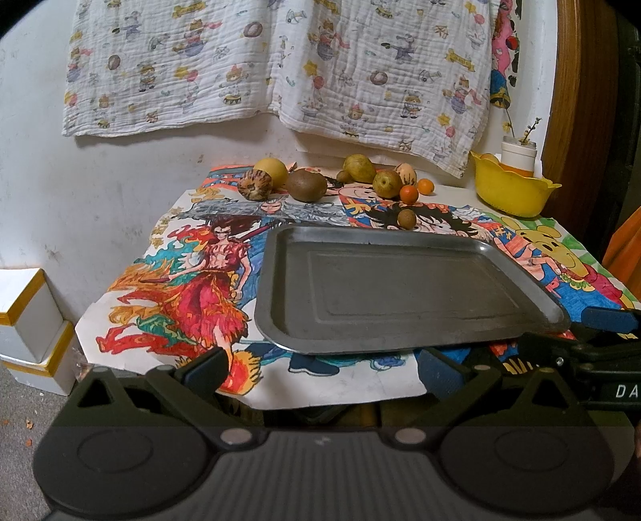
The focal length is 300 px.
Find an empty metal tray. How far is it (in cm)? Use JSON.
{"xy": [400, 341], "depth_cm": 19.5}
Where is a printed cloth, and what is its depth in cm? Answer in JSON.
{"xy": [280, 67], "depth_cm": 44.6}
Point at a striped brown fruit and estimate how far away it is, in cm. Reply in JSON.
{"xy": [255, 184], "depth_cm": 42.0}
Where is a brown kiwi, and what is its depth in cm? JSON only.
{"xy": [306, 184], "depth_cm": 43.3}
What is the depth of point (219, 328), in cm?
21.9
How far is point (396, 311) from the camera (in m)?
0.250
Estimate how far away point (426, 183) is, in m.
0.551
